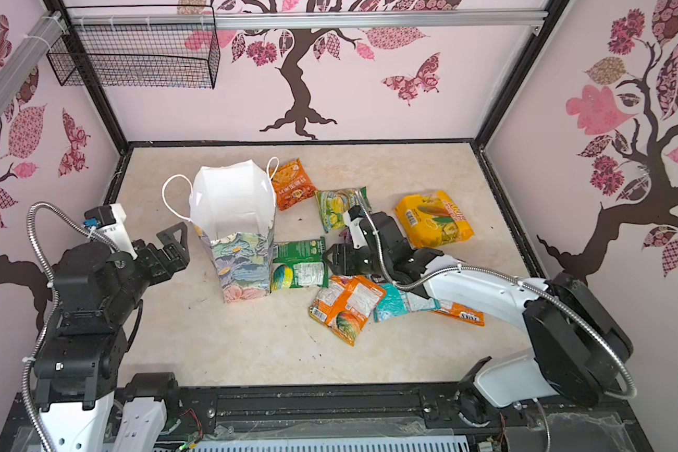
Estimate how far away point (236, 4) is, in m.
0.931
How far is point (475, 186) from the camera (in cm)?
112.4
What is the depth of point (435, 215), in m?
0.994
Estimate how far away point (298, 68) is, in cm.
108.4
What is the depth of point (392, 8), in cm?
95.1
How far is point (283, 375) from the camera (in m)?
0.801
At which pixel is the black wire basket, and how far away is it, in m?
(163, 55), 0.814 m
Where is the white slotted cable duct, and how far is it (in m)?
(441, 446), 0.721 m
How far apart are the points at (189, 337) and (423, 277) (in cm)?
54.3
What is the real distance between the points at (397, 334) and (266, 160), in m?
0.643
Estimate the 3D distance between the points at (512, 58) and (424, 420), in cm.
95.2
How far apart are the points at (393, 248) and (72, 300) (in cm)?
50.9
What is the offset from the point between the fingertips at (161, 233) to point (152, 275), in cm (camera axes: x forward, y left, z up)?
-8.7, -1.5, -5.2
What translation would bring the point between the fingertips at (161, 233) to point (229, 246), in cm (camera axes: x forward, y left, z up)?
6.4, -11.0, -3.4
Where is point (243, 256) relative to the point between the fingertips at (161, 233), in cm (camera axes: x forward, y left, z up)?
10.8, -13.1, -6.3
